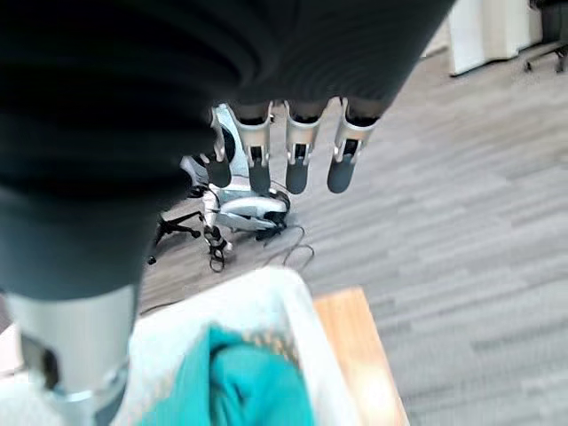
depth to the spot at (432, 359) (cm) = 70.5
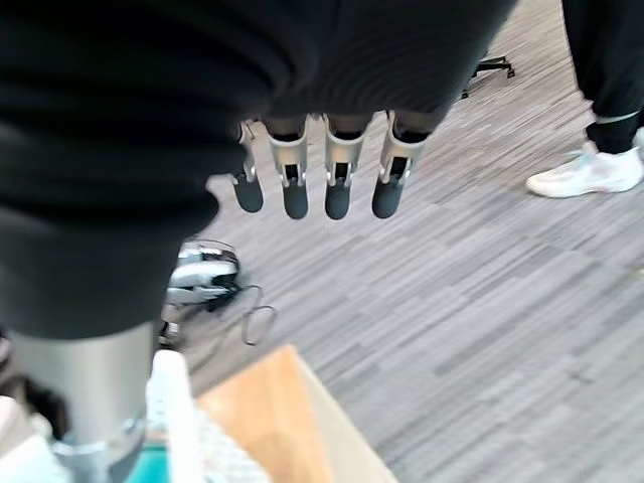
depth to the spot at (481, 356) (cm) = 76.9
